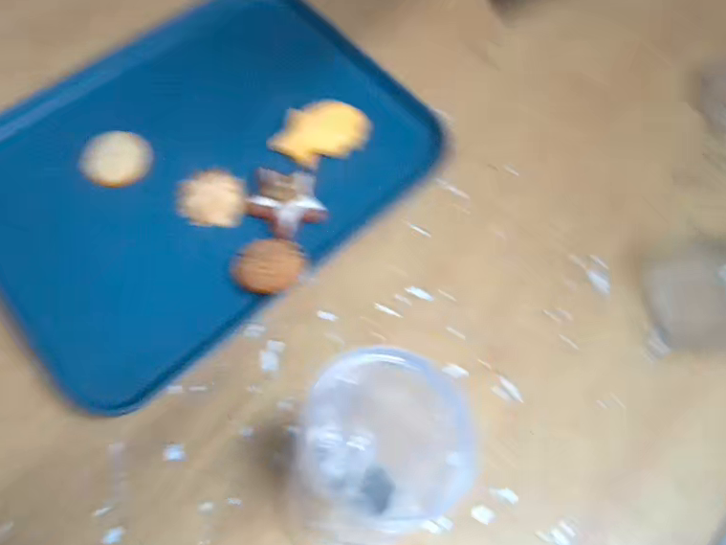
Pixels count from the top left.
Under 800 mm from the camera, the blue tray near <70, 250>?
yes
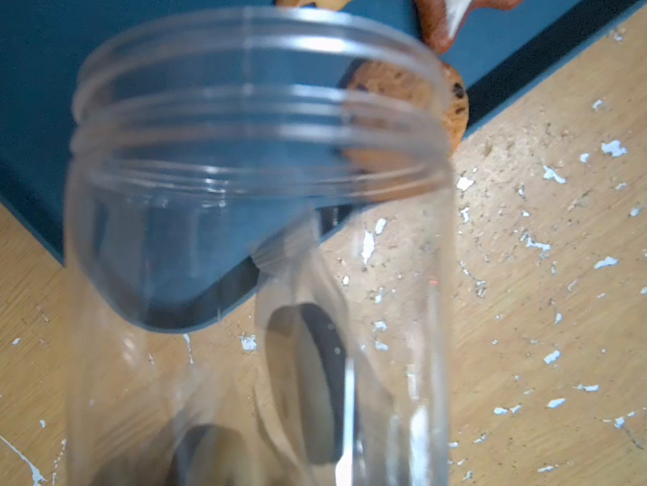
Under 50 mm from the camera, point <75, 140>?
no
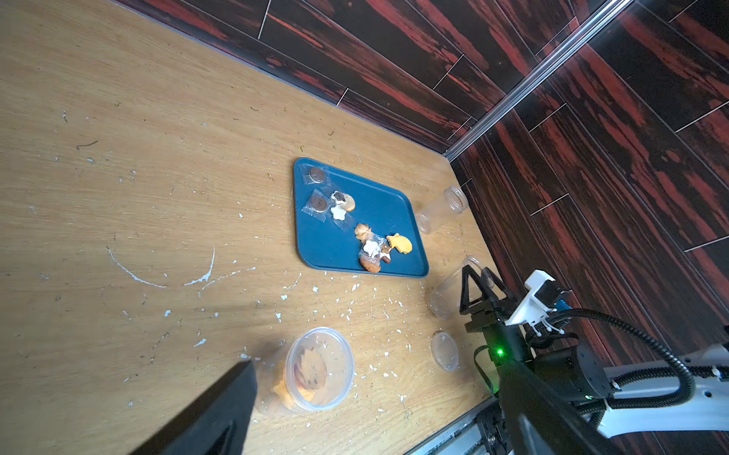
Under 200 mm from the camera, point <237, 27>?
no
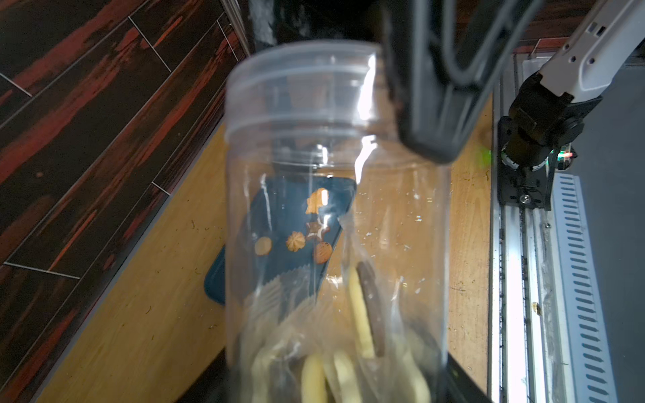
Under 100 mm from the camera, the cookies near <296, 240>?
yes
